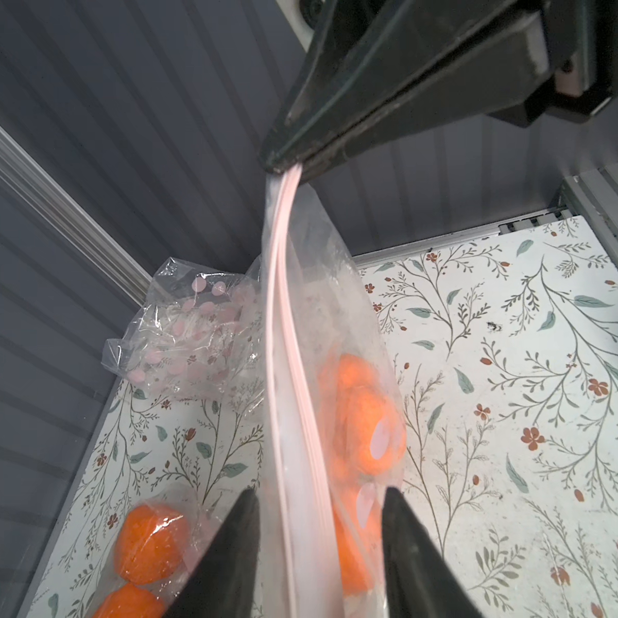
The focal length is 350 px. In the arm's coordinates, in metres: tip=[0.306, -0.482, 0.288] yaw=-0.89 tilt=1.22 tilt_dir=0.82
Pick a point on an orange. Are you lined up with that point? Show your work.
Orange: at (154, 535)
Going straight down, the gripper lands at: (317, 504)
Gap right in the image ≈ -0.248 m
Gap up in the image ≈ 0.045 m, after correcting for the viewing angle (in raw pixels, the point is below the landing spot)
Image right, in the arm's axes = (cos(yaw), sin(yaw)) = (cos(-0.89), sin(-0.89)) = (0.629, -0.777)
Image up, in the arm's axes = (-sin(yaw), cos(yaw)) = (0.777, 0.629)
Move = gap right · image right + gap up · image up = -0.248 · (0.629, -0.777) + 0.045 · (0.777, 0.629) = (-0.121, 0.221) m
New position = tip + move = (0.306, -0.482) + (-0.121, 0.221) = (0.185, -0.261) m
Length of the move = √((-0.121)² + 0.221²) = 0.252 m
Lined up (within 0.02 m)? 0.252 ≥ 0.02, so no
